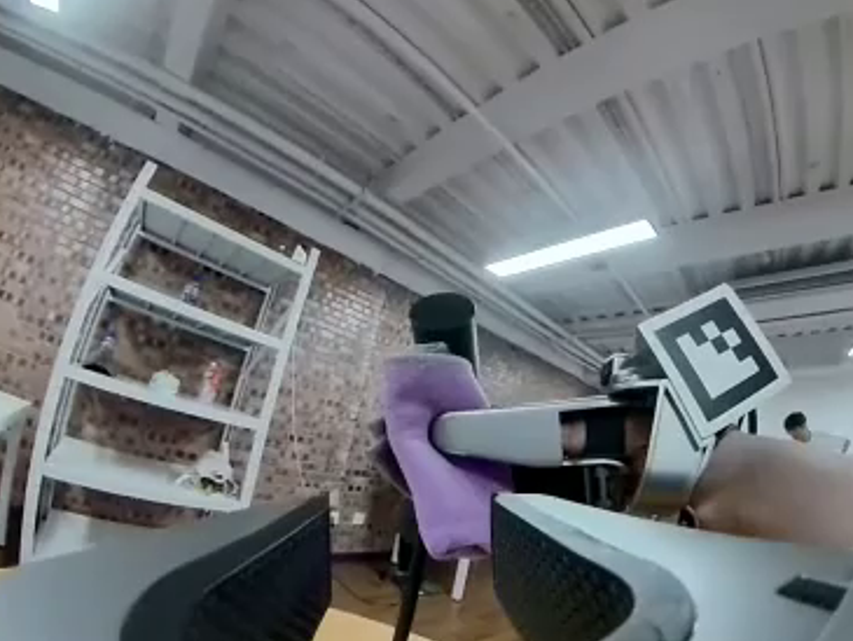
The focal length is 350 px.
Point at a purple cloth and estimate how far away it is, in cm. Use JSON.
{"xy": [452, 490], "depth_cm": 17.5}
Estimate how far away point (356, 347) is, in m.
2.69
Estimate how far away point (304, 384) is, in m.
2.38
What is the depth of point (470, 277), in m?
3.14
